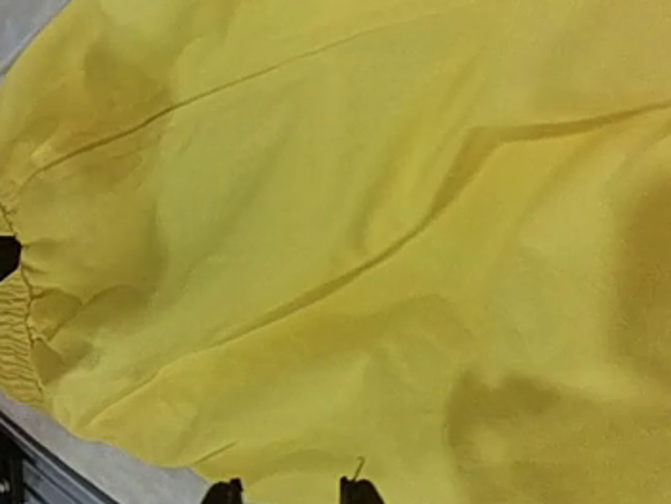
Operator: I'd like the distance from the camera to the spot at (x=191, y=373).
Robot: Looks like 26 centimeters.
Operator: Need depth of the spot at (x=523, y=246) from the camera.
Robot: Estimated at 20 centimeters.
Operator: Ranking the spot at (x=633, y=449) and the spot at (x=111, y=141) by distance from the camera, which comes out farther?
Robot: The spot at (x=111, y=141) lies farther out.
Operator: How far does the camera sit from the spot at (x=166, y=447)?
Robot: That's 28 centimeters.
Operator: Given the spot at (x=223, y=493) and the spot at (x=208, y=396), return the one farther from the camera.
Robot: The spot at (x=208, y=396), by depth.
